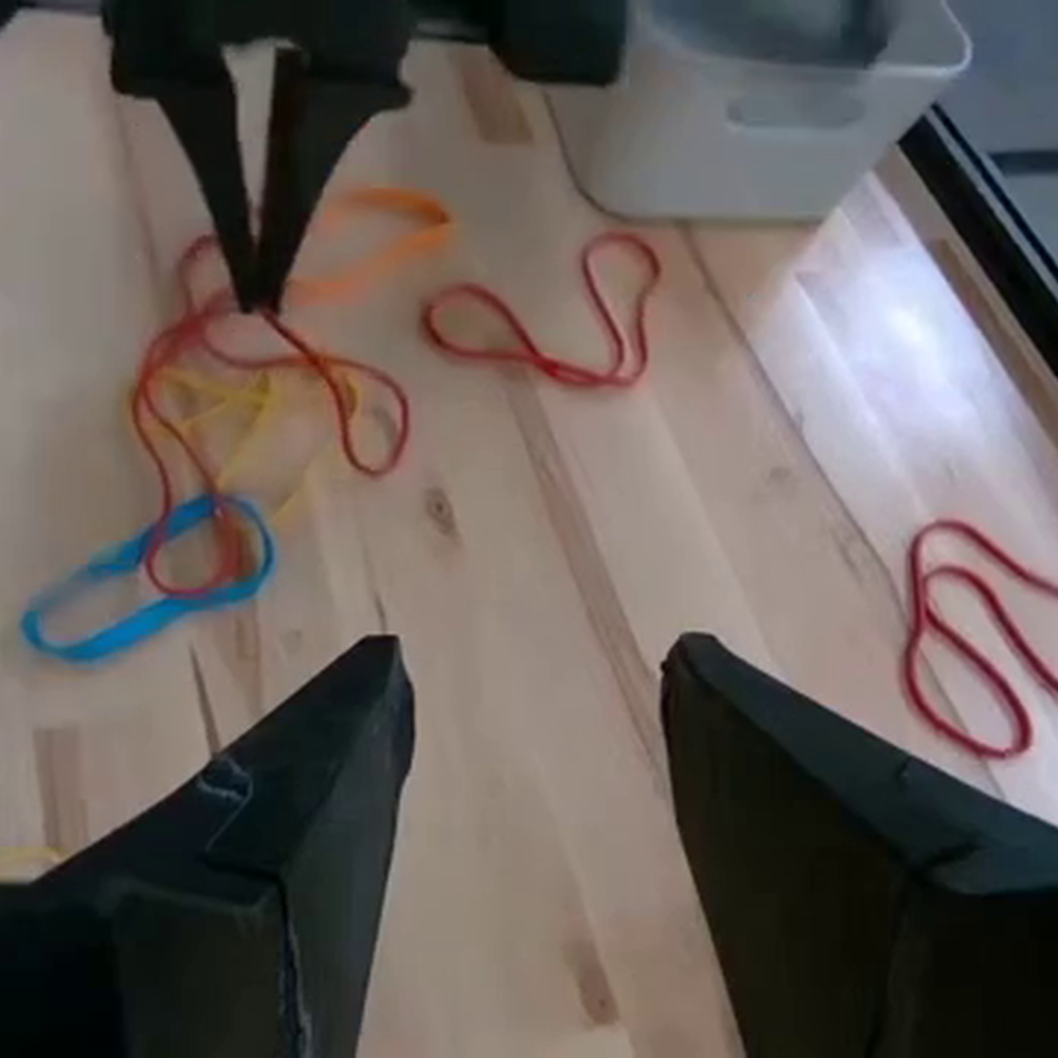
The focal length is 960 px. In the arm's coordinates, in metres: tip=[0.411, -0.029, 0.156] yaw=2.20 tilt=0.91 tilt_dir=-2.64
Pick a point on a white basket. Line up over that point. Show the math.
White basket: at (721, 136)
Where the gripper would land: (397, 916)
Gap right in the image ≈ 0.106 m
Gap up in the image ≈ 0.266 m
Image right, in the arm's axes = (cos(yaw), sin(yaw)) = (cos(2.20), sin(2.20)) = (-0.589, 0.808)
Image up, in the arm's axes = (-sin(yaw), cos(yaw)) = (-0.808, -0.589)
Move = gap right * image right + gap up * image up = 0.106 * (-0.589, 0.808) + 0.266 * (-0.808, -0.589) = (-0.277, -0.071) m
Goal = tip + move = (0.411, -0.029) + (-0.277, -0.071) = (0.134, -0.100) m
Distance to move = sqrt((-0.277)^2 + (-0.071)^2) = 0.286 m
Lined up already (within 0.02 m)? 0.286 >= 0.02, so no
